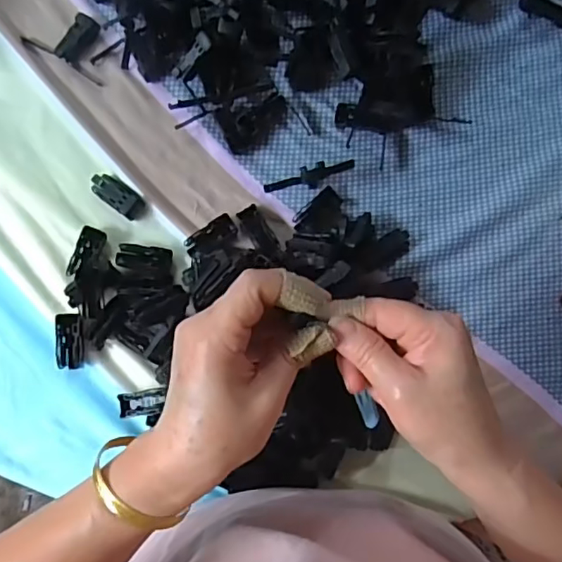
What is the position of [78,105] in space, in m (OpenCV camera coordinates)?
(-0.186, -0.161, 0.514)

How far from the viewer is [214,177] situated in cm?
51.0

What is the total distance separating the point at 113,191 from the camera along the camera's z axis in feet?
1.63

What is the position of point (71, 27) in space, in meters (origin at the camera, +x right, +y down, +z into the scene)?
(-0.191, -0.231, 0.510)

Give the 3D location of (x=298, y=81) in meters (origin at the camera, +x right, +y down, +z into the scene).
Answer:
(0.017, -0.186, 0.520)

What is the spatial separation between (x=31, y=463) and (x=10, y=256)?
18.2 centimetres

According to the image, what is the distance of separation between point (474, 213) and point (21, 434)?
1.478 feet

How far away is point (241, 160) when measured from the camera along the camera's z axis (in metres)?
0.51

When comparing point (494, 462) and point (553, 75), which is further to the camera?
point (553, 75)

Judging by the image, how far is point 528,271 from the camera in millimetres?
514

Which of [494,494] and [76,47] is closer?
[494,494]

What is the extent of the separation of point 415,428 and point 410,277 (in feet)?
0.81

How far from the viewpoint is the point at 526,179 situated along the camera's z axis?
52.1 cm

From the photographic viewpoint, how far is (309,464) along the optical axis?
0.48 m

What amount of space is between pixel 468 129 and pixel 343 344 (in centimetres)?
32.3

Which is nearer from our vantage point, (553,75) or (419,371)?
(419,371)

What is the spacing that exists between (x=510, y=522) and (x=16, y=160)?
477 mm

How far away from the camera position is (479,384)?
0.28 metres

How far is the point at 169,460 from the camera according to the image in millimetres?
274

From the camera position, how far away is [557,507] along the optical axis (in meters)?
0.28
